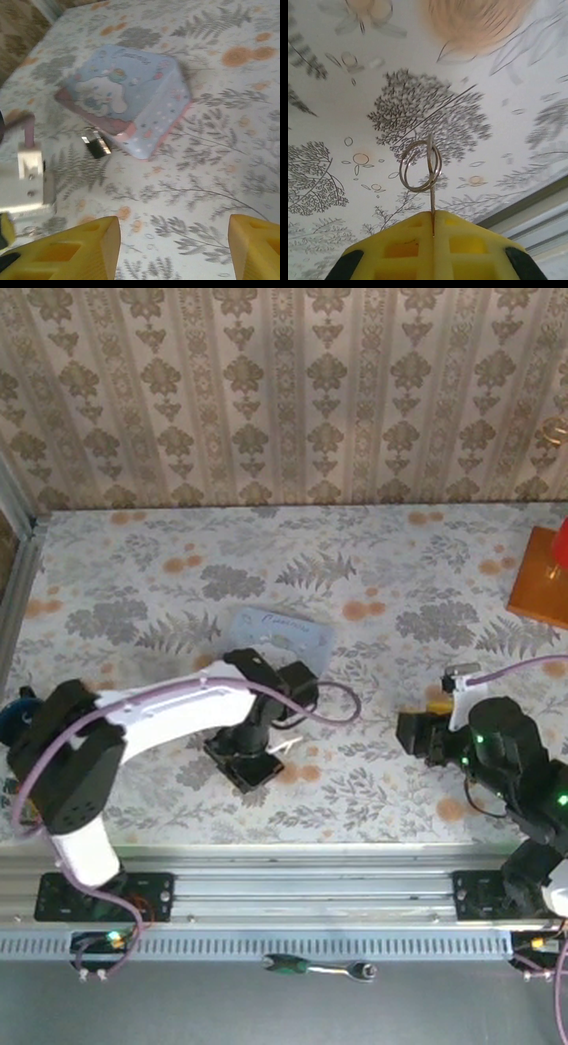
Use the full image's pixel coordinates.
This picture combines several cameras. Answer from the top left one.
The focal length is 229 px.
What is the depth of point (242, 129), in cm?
29.3
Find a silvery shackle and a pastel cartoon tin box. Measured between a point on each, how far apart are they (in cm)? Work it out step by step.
Silvery shackle: pixel (87, 140), depth ≈ 34.0 cm
Pastel cartoon tin box: pixel (129, 99), depth ≈ 28.6 cm
Difference in the image plane ≈ 8.9 cm
Depth difference = 34.0 - 28.6 = 5.4 cm
Total distance = √(difference in the image plane² + depth difference²) = √(8.9² + 5.4²) = 10.4 cm
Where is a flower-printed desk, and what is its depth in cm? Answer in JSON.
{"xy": [263, 128], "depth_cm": 28.3}
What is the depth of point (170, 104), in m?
0.307
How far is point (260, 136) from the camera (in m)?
0.279
